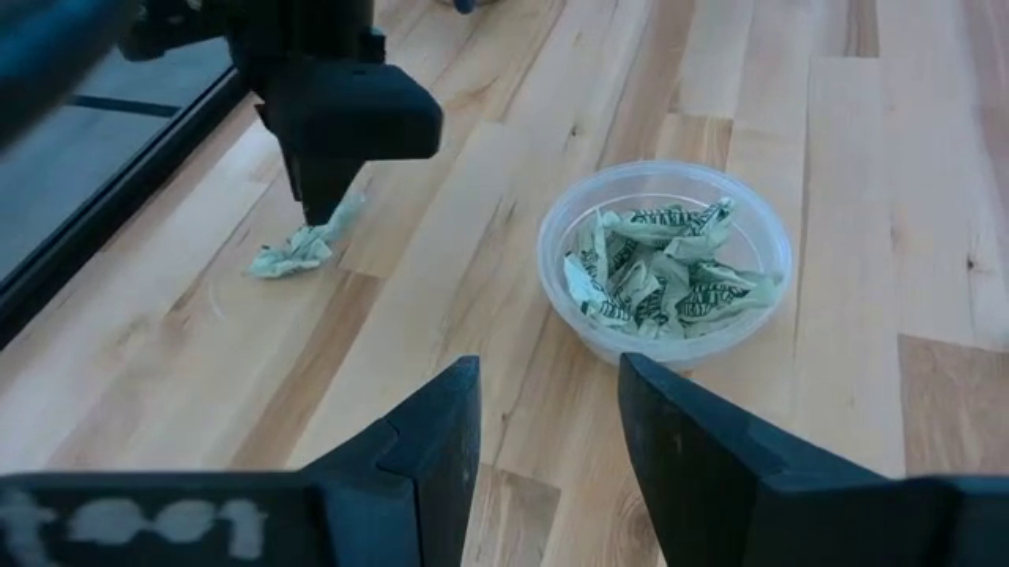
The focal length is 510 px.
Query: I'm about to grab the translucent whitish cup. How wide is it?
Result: 10.6 cm
